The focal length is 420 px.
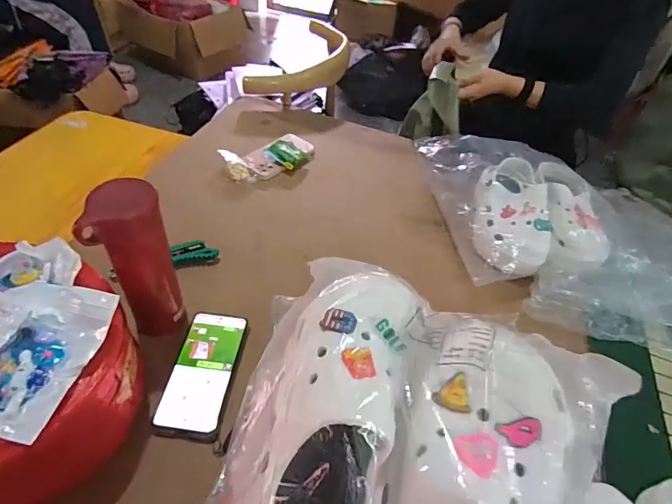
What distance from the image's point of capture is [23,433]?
0.346 metres

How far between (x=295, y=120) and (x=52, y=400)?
81.4 cm

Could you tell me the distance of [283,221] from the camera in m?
0.830

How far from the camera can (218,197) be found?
2.593ft

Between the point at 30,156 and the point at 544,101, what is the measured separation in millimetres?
1207

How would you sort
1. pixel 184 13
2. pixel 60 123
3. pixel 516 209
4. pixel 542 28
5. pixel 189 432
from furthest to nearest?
pixel 184 13, pixel 542 28, pixel 60 123, pixel 516 209, pixel 189 432

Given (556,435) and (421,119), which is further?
(421,119)

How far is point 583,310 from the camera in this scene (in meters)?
0.663

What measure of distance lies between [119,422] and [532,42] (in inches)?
49.79

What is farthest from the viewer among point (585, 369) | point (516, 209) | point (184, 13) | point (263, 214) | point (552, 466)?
point (184, 13)

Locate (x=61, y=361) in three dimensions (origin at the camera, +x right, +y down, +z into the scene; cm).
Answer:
(-25.4, 10.2, 38.9)

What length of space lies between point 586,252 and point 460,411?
20.47 inches

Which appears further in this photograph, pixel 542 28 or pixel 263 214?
pixel 542 28

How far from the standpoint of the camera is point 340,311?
0.326 m

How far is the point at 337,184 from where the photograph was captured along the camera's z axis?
0.868m

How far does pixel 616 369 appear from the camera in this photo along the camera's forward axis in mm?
299

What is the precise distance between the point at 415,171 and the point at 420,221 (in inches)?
4.73

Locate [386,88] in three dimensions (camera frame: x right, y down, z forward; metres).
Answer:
(0.302, -0.978, 2.504)

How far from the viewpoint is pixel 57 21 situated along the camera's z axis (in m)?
2.100

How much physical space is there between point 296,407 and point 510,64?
1.232m

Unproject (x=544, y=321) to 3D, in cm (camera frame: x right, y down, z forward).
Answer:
(32.9, 10.9, 66.2)

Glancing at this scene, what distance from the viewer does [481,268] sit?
2.160 feet

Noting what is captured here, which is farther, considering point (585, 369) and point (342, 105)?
point (342, 105)
